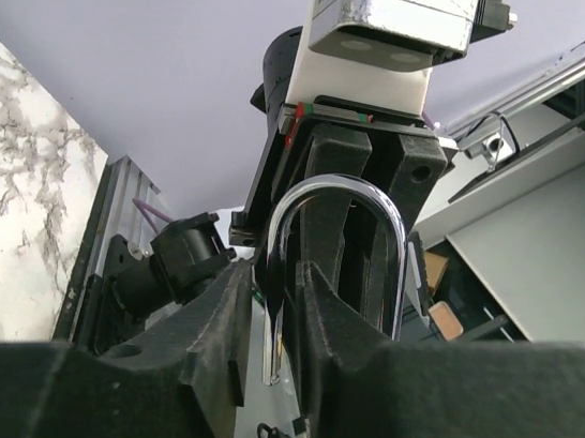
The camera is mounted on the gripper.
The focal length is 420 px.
Judging by eye, the surface at x=557, y=314 is 2.59 m from the camera.
Judging by eye, the surface at x=527, y=314 is 2.66 m from the camera.
Judging by eye, the surface at x=462, y=280 is 3.06 m from the camera.
Judging by eye, the surface at x=124, y=275 is 0.49 m from the camera.
